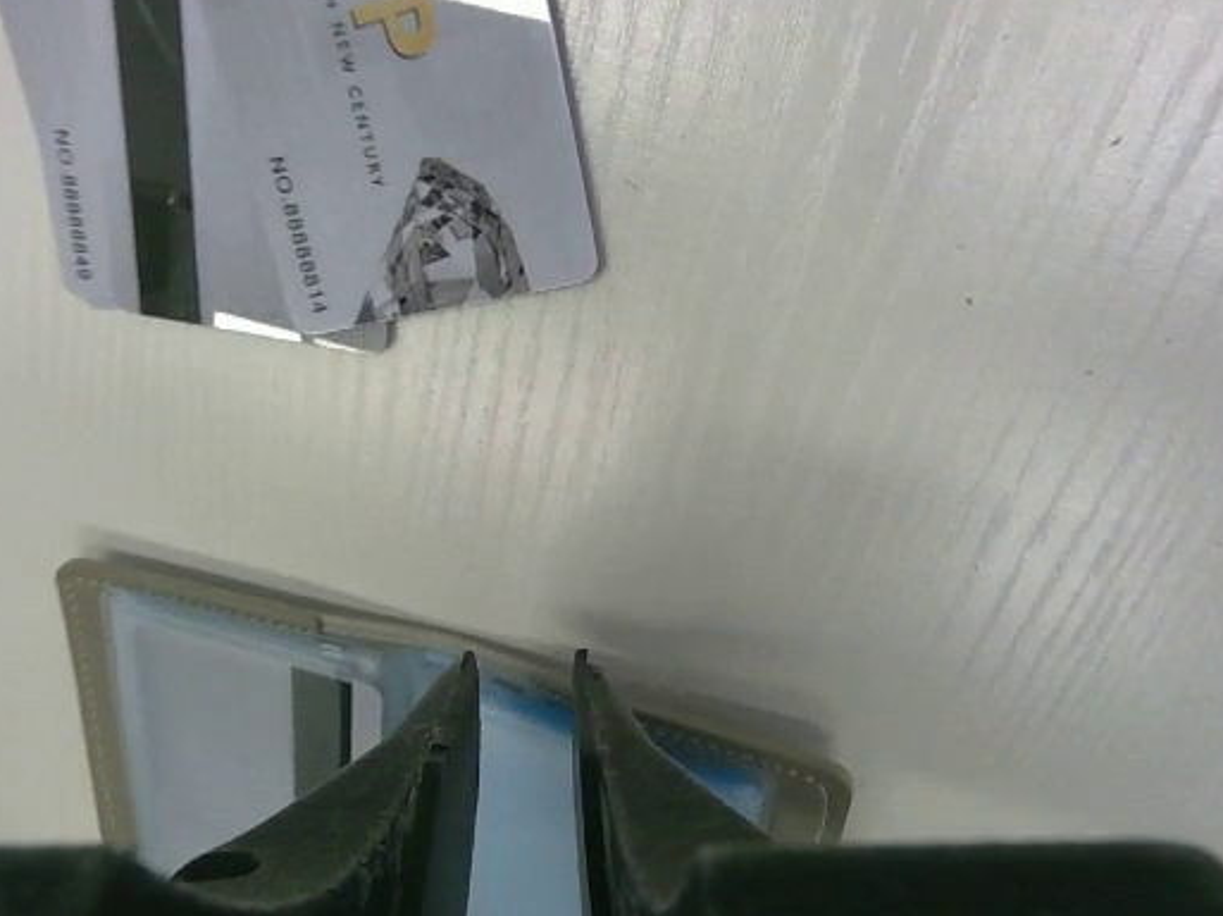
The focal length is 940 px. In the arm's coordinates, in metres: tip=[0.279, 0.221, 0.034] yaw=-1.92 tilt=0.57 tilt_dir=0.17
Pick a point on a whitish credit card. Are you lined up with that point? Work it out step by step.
Whitish credit card: at (404, 146)
Going straight down, the gripper lands at: (564, 629)
Error right in the picture ≈ -0.024 m
Error up in the picture ≈ 0.081 m
Picture right, in the arm's axes = (cos(yaw), sin(yaw)) = (cos(-1.92), sin(-1.92)) = (-0.342, -0.940)
Picture up, in the arm's axes = (-sin(yaw), cos(yaw)) = (0.940, -0.342)
Move = error right × picture right + error up × picture up = -0.024 × (-0.342, -0.940) + 0.081 × (0.940, -0.342) = (0.084, -0.005) m
Goal = tip + move = (0.279, 0.221) + (0.084, -0.005) = (0.363, 0.216) m
Length of the move = √(0.084² + (-0.005)²) = 0.084 m
Lined up (within 0.02 m)? 0.084 ≥ 0.02, so no
